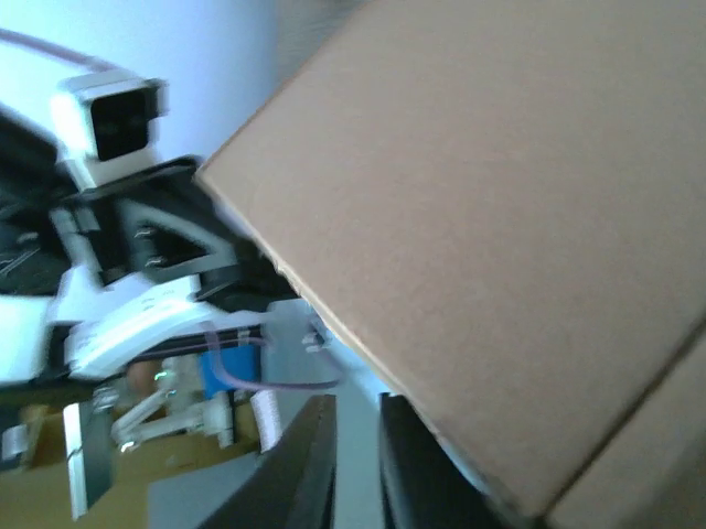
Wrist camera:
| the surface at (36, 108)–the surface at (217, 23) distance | 0.301 m |
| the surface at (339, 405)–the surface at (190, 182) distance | 0.363 m |
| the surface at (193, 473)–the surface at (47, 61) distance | 3.481 m |
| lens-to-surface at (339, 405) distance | 0.547 m |
